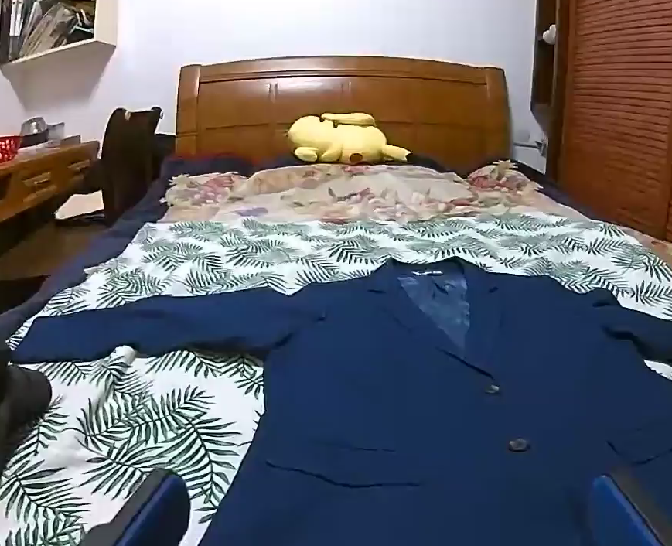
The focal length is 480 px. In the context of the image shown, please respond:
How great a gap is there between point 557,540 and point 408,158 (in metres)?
1.72

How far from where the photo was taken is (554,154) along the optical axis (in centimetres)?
175.6

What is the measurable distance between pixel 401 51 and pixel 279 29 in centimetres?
56.0

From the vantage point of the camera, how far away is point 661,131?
1.10 meters

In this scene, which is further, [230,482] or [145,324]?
[145,324]

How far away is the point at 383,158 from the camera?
1.85 m

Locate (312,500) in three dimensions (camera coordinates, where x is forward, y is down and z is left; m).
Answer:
(0.330, 0.170, 0.021)

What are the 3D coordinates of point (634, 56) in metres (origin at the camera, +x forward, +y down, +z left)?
(1.187, -0.733, -0.912)

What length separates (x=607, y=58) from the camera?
134.6 centimetres

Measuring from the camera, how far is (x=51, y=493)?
33.2 centimetres

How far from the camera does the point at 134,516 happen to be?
0.08 meters

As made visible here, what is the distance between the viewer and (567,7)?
1529 mm

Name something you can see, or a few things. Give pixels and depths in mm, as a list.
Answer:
- navy blazer (418, 441): 402 mm
- palm-leaf bedspread (148, 418): 453 mm

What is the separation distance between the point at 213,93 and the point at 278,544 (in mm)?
1999

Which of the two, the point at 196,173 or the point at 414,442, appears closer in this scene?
the point at 414,442

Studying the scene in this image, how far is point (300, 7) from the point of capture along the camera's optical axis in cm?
191.9

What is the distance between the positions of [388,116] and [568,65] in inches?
31.22

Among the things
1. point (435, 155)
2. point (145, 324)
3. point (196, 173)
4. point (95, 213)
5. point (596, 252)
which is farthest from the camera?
point (435, 155)
